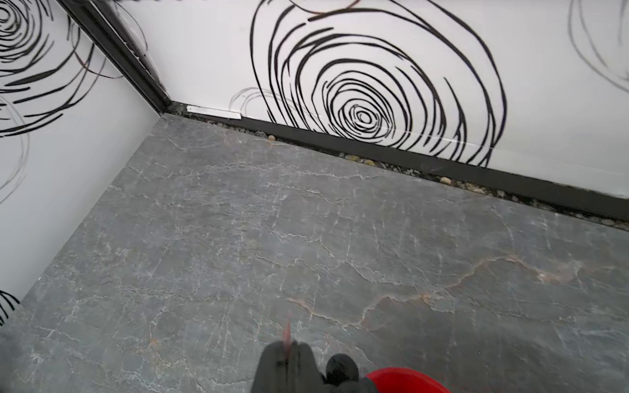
<question>How far into the scene is the spot at (405, 164), counting from the camera?</question>
<answer>0.410 m</answer>
<question>Depth of the spot at (172, 32) from the viewer?</question>
<answer>0.479 m</answer>
<question>what depth is the spot at (287, 60) at</question>
<answer>0.411 m</answer>
<question>The spot at (143, 86) is less than 0.33 m from camera, true? True or false?</question>
<answer>false</answer>
<question>From this vantage point, how far off is the spot at (531, 56)?</question>
<answer>0.274 m</answer>
<question>State how much farther from the camera the spot at (297, 208) is than the spot at (286, 332).</question>
<answer>0.068 m</answer>
